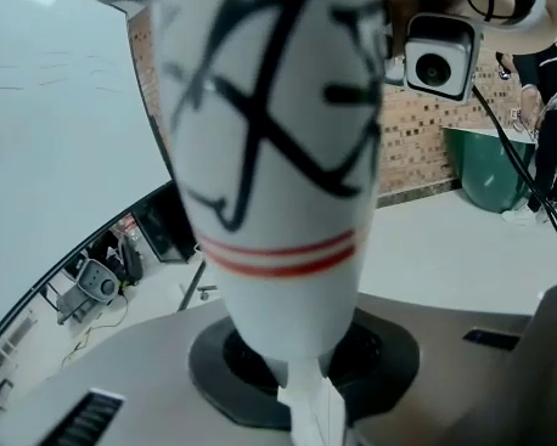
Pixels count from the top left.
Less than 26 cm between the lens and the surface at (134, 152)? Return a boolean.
False
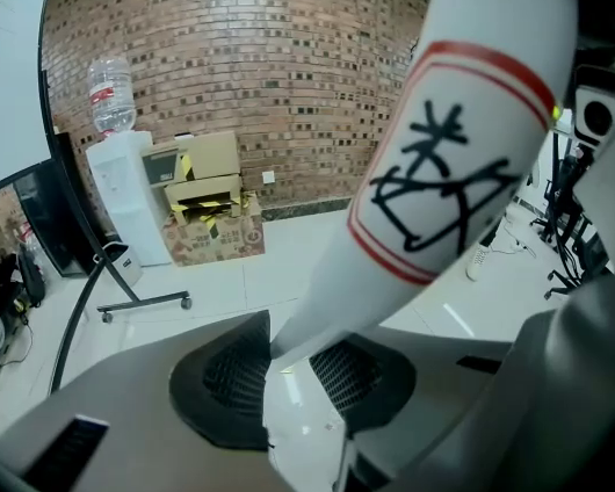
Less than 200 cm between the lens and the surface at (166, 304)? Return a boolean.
True
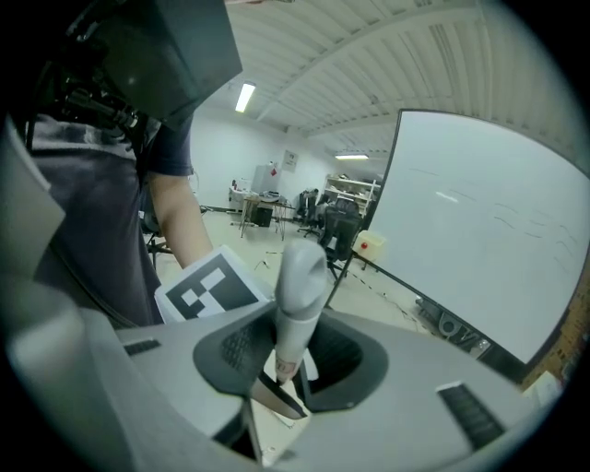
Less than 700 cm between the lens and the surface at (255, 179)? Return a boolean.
True
